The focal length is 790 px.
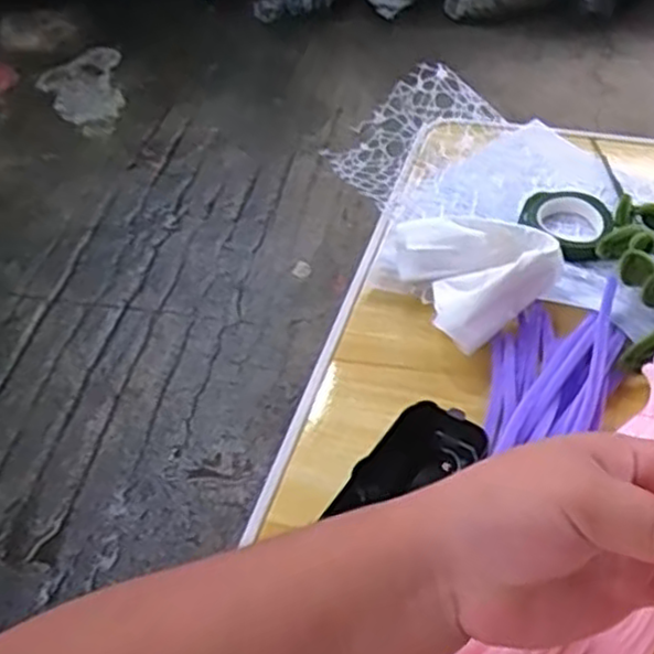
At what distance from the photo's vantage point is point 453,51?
2.120m

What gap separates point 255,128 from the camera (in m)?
2.137

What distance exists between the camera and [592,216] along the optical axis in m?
0.544

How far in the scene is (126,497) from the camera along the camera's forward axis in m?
1.353

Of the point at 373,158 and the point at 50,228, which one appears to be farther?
the point at 50,228

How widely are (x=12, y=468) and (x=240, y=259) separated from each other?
1.966ft

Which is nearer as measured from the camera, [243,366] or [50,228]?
[243,366]

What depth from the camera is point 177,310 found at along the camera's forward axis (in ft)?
5.295

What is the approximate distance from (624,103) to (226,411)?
126.0 cm

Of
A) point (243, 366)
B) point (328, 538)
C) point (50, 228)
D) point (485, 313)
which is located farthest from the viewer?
point (50, 228)

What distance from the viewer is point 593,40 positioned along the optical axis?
6.983ft

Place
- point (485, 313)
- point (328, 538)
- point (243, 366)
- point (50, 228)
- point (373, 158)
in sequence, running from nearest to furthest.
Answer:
point (328, 538), point (485, 313), point (373, 158), point (243, 366), point (50, 228)

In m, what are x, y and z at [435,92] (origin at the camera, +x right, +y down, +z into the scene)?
(0.087, -0.181, 0.625)

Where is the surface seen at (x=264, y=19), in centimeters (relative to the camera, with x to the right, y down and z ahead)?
(-15.6, -82.7, 225.6)

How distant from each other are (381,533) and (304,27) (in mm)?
2139

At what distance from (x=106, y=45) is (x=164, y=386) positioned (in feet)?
3.828

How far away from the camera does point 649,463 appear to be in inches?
10.61

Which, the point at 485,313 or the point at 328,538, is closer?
the point at 328,538

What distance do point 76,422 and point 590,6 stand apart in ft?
5.653

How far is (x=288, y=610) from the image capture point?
0.278 metres

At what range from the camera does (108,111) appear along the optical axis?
6.895ft

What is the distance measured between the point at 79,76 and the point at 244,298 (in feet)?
2.993

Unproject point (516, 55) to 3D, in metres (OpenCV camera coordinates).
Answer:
(0.505, -0.703, 2.076)
